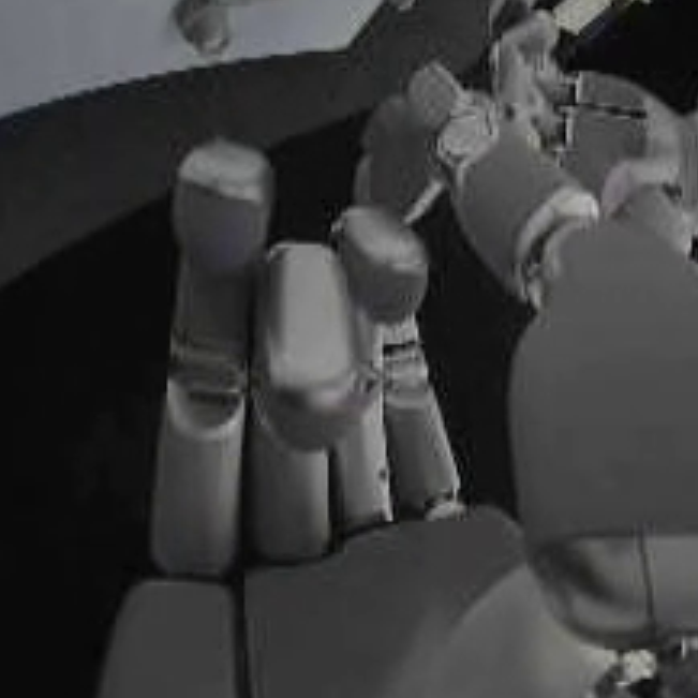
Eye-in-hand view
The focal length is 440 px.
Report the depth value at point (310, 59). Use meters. 0.291 meters
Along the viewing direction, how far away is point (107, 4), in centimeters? 13.1 centimeters
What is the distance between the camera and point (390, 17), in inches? 12.0 inches
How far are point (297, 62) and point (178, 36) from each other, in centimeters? 12.5 centimeters
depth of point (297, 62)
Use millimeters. 282 millimeters
